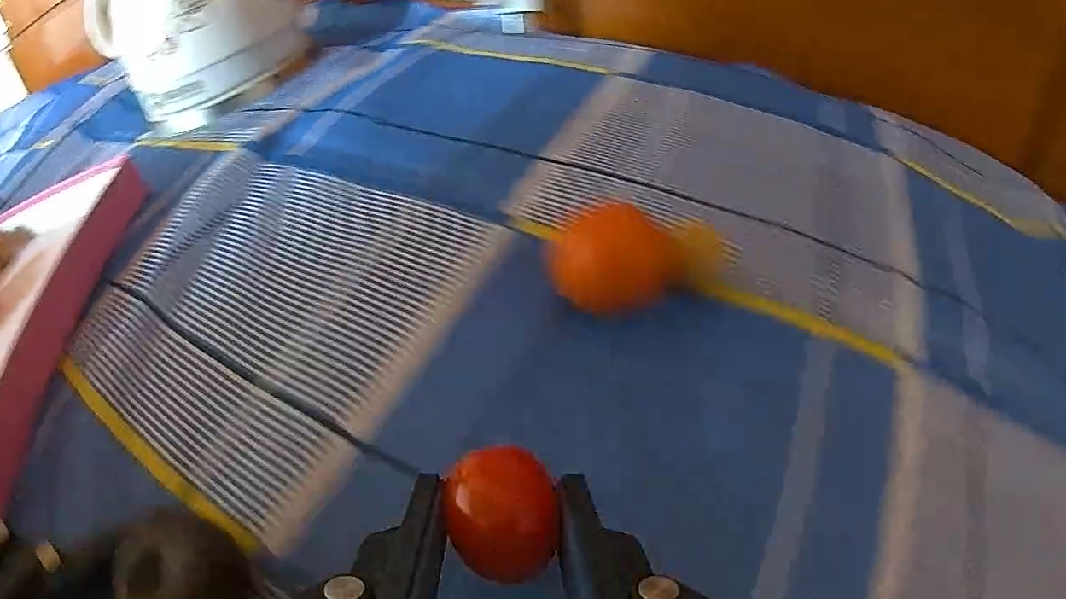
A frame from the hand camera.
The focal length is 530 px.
[INFO] gripper opening for the fruit at (612, 259): 0.038 m
[INFO] camera range to the fruit at (612, 259): 0.158 m
[INFO] the red tomato at (503, 526) camera range: 0.102 m
[INFO] the fruit at (612, 259)–the red tomato at (503, 526) distance: 0.091 m
